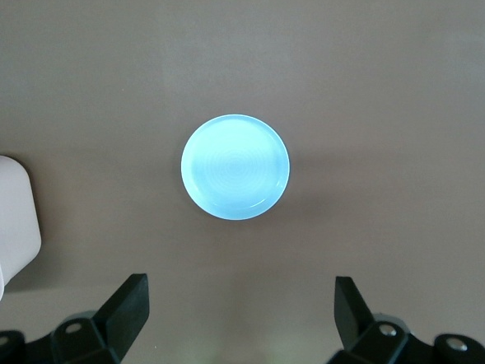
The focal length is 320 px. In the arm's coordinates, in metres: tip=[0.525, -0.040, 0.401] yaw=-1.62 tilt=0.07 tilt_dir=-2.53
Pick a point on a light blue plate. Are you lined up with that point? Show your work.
Light blue plate: pixel (235, 160)
Where the gripper would land: (246, 162)
Offset right in the picture ≈ -0.019 m
Offset up in the picture ≈ 0.005 m
Picture right, in the arm's axes = (cos(yaw), sin(yaw)) = (cos(-1.62), sin(-1.62)) = (-0.049, -0.999)
Picture up, in the arm's axes = (-sin(yaw), cos(yaw)) = (0.999, -0.049)
Move = offset right · picture right + offset up · picture up = -0.019 · (-0.049, -0.999) + 0.005 · (0.999, -0.049) = (0.006, 0.019) m
Target = tip + move = (0.525, -0.040) + (0.006, 0.019) = (0.531, -0.021) m
Distance to move = √(0.006² + 0.019²) = 0.01992 m
Lined up (within 0.02 m)? 0.01992 < 0.02, so yes
